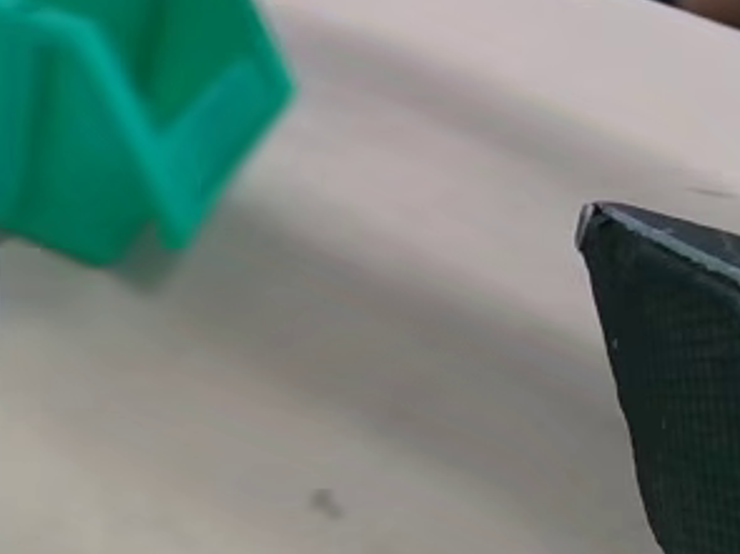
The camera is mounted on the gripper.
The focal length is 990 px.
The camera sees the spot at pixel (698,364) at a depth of 8.4 cm.
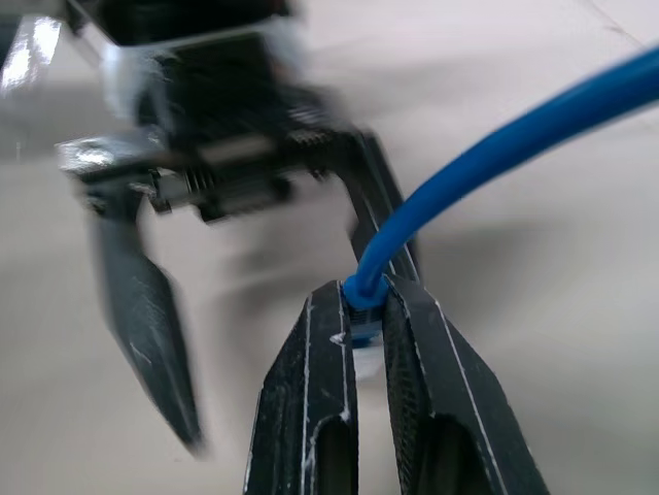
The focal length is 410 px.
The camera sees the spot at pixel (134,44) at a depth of 10.7 cm.
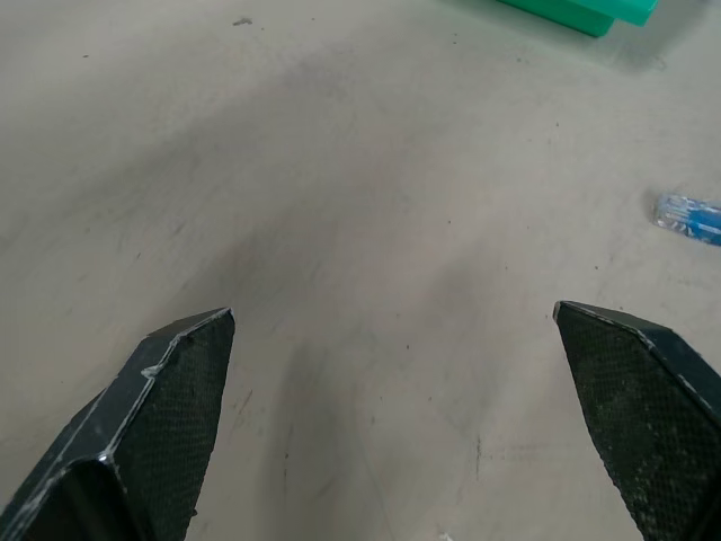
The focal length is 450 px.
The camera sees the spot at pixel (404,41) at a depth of 19.8 cm.
